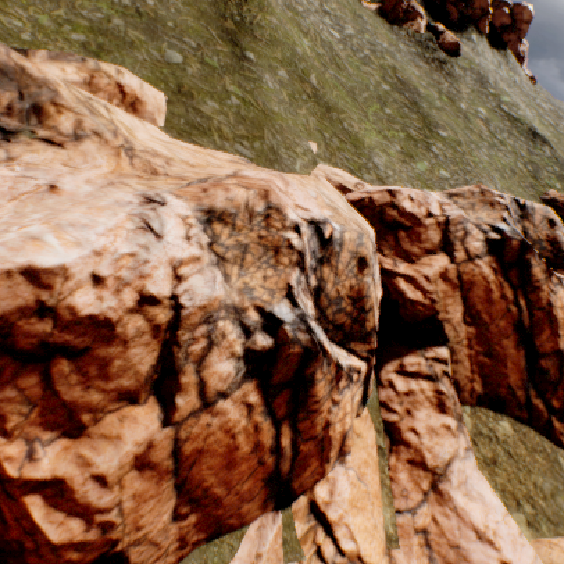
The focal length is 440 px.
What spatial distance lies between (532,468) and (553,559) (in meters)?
3.91

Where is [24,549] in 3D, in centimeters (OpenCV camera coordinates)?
(-531, 539, 972)

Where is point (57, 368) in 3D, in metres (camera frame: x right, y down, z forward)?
(-4.81, 1.79, 9.66)

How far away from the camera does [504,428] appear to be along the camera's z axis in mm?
22264

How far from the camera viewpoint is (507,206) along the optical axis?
24.8 m

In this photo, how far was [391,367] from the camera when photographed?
20.4 meters

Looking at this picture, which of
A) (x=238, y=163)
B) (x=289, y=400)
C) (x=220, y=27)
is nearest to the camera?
(x=289, y=400)

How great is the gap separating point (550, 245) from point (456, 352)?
9514mm

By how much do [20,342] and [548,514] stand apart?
21584 mm

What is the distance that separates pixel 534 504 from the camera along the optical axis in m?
20.4

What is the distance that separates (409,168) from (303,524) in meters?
27.1

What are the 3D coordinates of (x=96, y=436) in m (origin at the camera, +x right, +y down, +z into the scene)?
(-4.10, 3.33, 10.16)

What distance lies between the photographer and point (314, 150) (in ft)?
94.0

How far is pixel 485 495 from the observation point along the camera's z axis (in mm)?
18273

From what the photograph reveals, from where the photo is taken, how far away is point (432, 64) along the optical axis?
52624 millimetres

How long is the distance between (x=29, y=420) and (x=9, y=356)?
151cm

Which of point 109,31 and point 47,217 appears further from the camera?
point 109,31

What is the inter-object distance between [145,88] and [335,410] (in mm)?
17041

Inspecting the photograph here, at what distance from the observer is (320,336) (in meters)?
13.5

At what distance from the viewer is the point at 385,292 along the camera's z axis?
69.9 feet

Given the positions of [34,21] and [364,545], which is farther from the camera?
[34,21]

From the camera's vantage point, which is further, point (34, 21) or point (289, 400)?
point (34, 21)

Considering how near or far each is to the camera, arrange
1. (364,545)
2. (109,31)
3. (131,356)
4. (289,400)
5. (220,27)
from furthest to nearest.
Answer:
(220,27), (109,31), (364,545), (289,400), (131,356)
